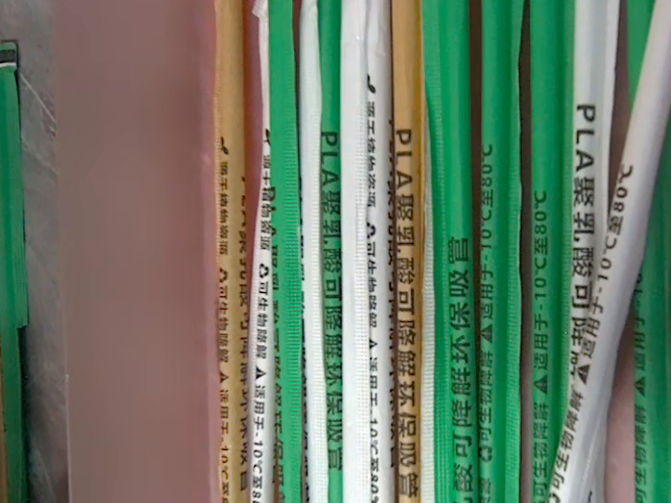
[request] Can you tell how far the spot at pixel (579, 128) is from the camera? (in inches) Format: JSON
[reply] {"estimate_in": 5.4}
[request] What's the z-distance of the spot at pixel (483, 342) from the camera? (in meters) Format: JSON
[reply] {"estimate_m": 0.152}
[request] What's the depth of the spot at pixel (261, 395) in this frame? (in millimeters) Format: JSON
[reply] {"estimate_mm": 204}
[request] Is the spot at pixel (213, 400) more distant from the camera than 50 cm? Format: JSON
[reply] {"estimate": false}
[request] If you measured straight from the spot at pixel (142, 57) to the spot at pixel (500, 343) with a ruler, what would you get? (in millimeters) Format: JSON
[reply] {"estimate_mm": 138}
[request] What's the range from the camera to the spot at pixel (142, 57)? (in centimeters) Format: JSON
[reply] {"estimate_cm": 21.4}
